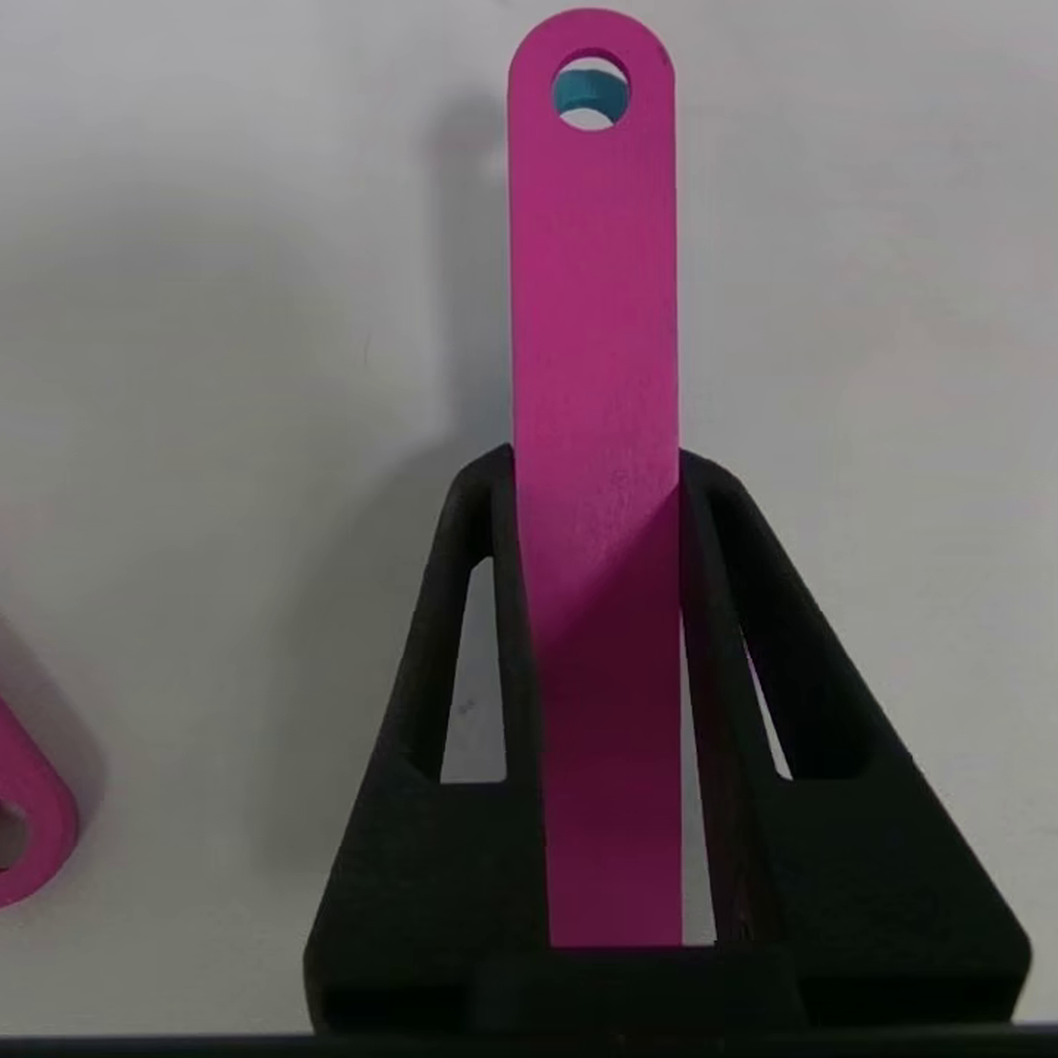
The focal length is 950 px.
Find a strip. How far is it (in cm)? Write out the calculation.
Pixel: (595, 296)
Edge pixels: (514, 479), (677, 476)
Apparent span = √((677 - 514)² + (479 - 476)²) = 163 px
True span ≈ 1.9 cm
Depth = focal length · true span / apparent span = 950 · 1.9 / 163 = 11.1 cm
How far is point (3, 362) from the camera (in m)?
0.129
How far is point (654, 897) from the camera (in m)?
0.118
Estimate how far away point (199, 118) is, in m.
0.140
